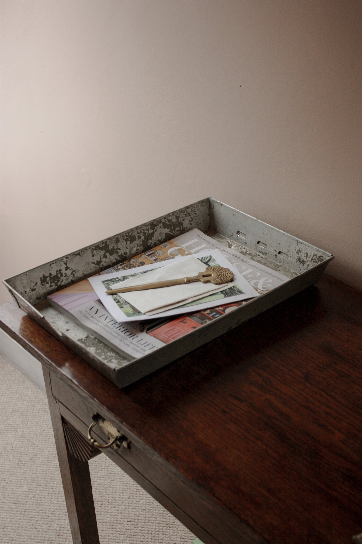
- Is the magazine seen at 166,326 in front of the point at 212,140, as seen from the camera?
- yes
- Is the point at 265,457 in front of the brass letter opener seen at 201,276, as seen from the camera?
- yes
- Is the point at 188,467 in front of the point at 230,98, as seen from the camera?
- yes
